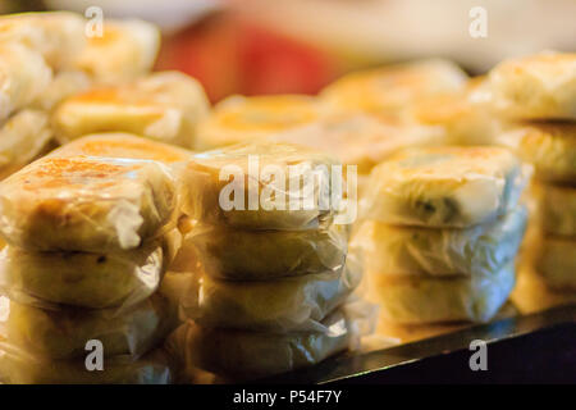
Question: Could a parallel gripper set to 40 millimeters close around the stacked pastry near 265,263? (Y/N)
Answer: N

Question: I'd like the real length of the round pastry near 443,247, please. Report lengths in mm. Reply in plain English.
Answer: Around 87 millimeters, longest side.

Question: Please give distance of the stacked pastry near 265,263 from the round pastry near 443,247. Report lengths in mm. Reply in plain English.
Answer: Roughly 114 millimeters in a straight line.

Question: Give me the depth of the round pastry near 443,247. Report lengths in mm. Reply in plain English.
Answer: Depth: 544 millimeters.

